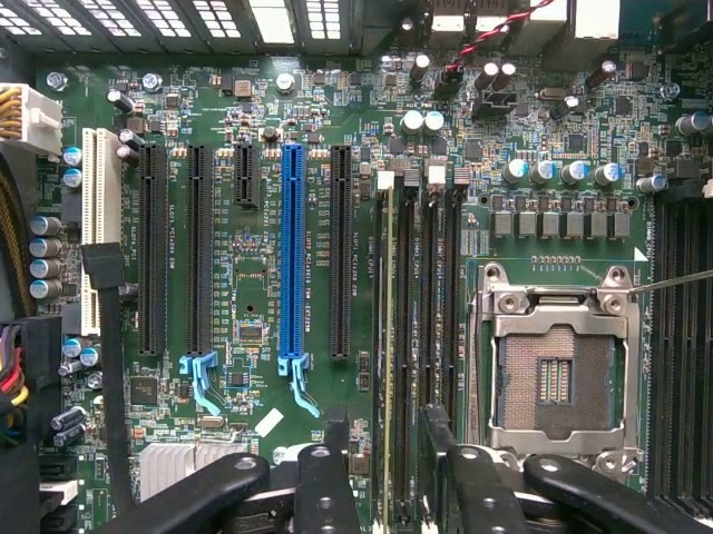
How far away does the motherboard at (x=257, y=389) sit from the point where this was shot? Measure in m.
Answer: 0.195 meters.
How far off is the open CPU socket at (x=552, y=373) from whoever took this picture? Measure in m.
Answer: 0.193 meters.
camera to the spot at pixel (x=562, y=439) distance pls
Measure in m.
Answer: 0.192 meters.
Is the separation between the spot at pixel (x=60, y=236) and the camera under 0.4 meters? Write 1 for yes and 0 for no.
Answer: 1
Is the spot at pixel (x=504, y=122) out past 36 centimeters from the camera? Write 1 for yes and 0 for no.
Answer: 0
